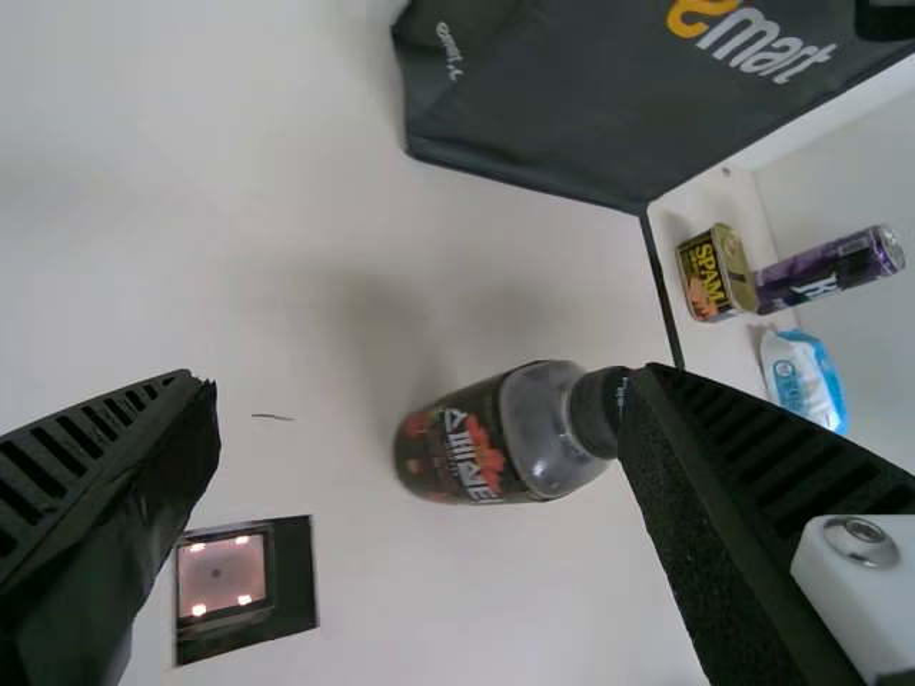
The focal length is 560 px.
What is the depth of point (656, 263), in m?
0.597
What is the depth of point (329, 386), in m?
0.344
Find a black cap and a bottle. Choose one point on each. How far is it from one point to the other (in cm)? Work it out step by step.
Black cap: pixel (595, 406), depth ≈ 24.0 cm
Bottle: pixel (525, 435), depth ≈ 25.7 cm
Offset in the image plane ≈ 3.2 cm
Depth offset = 25.7 − 24.0 = 1.7 cm
Straight-line distance = √(offset in the image plane² + depth offset²) = √(3.2² + 1.7²) = 3.6 cm
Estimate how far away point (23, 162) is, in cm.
28.3
